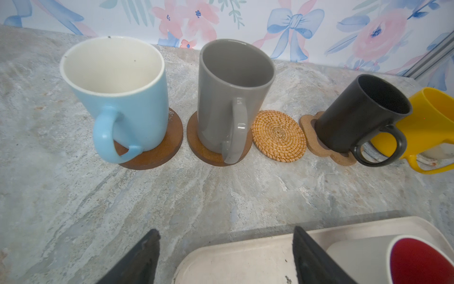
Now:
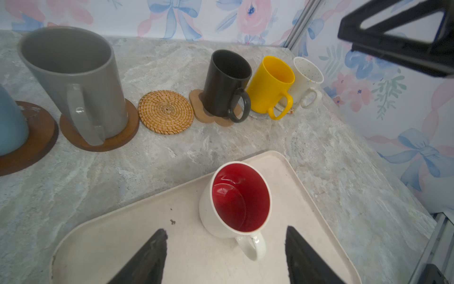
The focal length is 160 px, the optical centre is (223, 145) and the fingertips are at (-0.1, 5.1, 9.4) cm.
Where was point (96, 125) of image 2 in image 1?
[225, 140]
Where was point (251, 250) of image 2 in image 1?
out of view
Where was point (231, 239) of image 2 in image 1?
out of view
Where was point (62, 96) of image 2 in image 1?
[214, 105]
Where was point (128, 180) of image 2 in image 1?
[240, 206]
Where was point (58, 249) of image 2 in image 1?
[178, 271]
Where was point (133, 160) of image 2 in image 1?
[244, 183]
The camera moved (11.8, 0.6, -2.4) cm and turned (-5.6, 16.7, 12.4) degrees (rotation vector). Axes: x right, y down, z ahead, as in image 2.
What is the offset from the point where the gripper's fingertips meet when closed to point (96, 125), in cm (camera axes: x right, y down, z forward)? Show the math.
Match in image 1: (225, 140)
Lens distortion: small
Without the rotation = (225, 140) rotated by (5.6, -16.7, -12.4) degrees = (174, 129)
Shift in x = 174 - 96 = 78 px
Pixels from centre = 174 - 223 = -49 px
Depth = (focal length * move right - pixels from centre * move ahead) / shift = (160 * 11.8 - (-49) * (-2.4)) / 78 = (1888 - 117.6) / 78 = 1770.4 / 78 = 22.7 cm
Right of the camera = (x - centre x) * depth / focal length = (96 - 223) * 22.7 / 160 = -18.0 cm
Down from the camera = (y - centre y) * depth / focal length = (125 - 145) * 22.7 / 160 = -2.8 cm
Offset = (right, down, depth) - fingertips = (-18.0, -2.8, 22.7) - (-0.1, 5.1, 9.4) = (-17.9, -7.9, 13.3) cm
If I closed now, would that point be between the fingertips? no
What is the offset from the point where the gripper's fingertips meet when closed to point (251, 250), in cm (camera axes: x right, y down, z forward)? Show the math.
Match in image 1: out of view, so can't triangulate
Depth by eye: about 21.8 cm
Right of the camera: about 3.8 cm
Down from the camera: about 13.4 cm
Offset = (right, down, depth) - fingertips = (3.8, 13.4, 21.8) - (-0.1, 5.1, 9.4) = (3.9, 8.3, 12.4) cm
If I closed now, would that point be between the fingertips? no
